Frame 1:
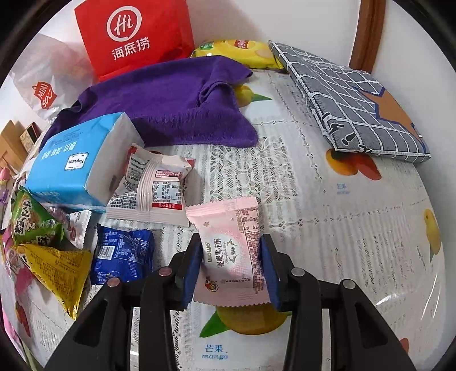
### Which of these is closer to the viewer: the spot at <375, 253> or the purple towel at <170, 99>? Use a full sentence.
Of the spot at <375, 253> and the purple towel at <170, 99>, the shallower in depth is the spot at <375, 253>.

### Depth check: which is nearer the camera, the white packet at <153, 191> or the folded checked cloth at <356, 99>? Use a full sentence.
In this photo, of the white packet at <153, 191> and the folded checked cloth at <356, 99>, the one closer to the camera is the white packet.

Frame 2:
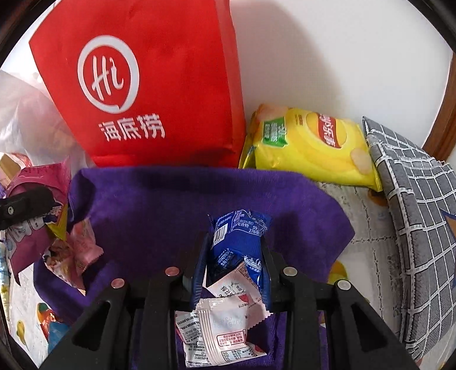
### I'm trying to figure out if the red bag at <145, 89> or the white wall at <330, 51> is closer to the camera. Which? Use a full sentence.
Of the two, the red bag at <145, 89> and the white wall at <330, 51>, the one nearest the camera is the red bag.

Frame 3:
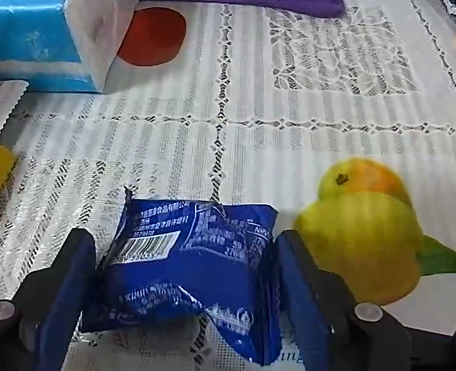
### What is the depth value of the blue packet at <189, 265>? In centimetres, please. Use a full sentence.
In camera coordinates, the blue packet at <189, 265> has a depth of 9.4 centimeters.

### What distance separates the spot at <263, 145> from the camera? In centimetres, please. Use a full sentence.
The spot at <263, 145> is at a depth of 15.5 centimeters.

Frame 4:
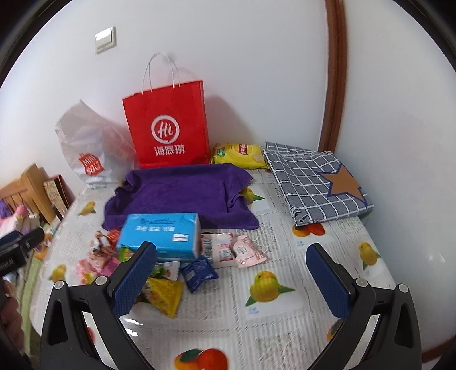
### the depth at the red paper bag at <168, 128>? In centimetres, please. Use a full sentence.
Along the camera's viewing axis, the red paper bag at <168, 128> is 43.8 centimeters out.

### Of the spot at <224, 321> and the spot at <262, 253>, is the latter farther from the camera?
yes

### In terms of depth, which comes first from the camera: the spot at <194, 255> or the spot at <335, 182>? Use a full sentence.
In the depth comparison of the spot at <194, 255> and the spot at <335, 182>, the closer one is the spot at <194, 255>.

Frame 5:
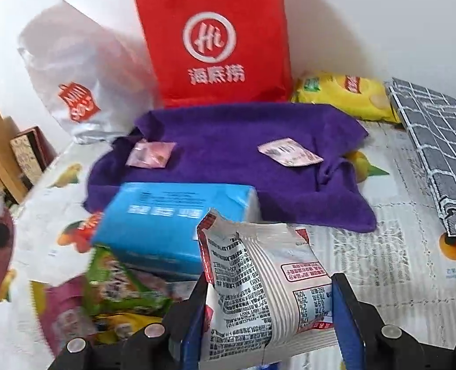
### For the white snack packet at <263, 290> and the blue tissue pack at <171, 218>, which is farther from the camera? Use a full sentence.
Of the two, the white snack packet at <263, 290> and the blue tissue pack at <171, 218>, the farther is the blue tissue pack.

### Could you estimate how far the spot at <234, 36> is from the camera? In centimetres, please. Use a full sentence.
From the lens, the spot at <234, 36> is about 36.5 centimeters away.

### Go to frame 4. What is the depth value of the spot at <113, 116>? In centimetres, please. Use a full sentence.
The spot at <113, 116> is at a depth of 48.8 centimeters.

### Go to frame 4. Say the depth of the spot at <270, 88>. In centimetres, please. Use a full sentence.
From the look of it, the spot at <270, 88> is 51.0 centimeters from the camera.

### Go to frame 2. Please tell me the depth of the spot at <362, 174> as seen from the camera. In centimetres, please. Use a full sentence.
The estimated depth of the spot at <362, 174> from the camera is 17.6 centimeters.

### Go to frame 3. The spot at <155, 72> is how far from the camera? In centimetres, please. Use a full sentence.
The distance from the camera to the spot at <155, 72> is 17.7 centimeters.

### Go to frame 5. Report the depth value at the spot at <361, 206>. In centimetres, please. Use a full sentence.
The camera is separated from the spot at <361, 206> by 25.7 centimeters.

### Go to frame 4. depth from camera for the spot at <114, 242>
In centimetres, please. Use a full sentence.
The spot at <114, 242> is at a depth of 30.6 centimeters.

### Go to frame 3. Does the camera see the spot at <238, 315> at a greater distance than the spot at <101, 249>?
no

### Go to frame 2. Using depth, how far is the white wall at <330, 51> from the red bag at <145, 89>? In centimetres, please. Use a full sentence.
Taking depth into account, the white wall at <330, 51> and the red bag at <145, 89> are 24.2 centimeters apart.

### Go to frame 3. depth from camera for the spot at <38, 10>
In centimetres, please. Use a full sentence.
From the lens, the spot at <38, 10> is about 12.2 centimeters away.

